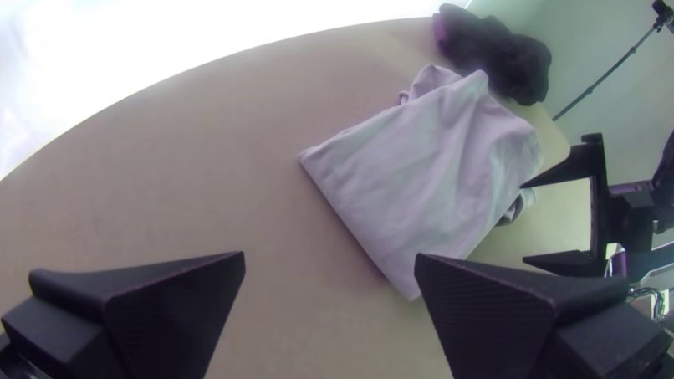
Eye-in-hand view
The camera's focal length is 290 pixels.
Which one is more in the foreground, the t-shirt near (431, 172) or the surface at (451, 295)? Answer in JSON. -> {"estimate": "surface at (451, 295)"}
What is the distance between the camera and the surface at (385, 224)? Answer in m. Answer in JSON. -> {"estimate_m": 0.283}
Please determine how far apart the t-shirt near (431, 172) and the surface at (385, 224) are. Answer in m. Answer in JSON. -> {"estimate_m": 0.082}
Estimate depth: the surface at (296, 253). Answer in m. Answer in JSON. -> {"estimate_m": 0.283}
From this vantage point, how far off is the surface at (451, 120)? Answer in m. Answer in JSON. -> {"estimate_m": 0.347}
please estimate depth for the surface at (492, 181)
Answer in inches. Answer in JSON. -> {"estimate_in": 12.1}
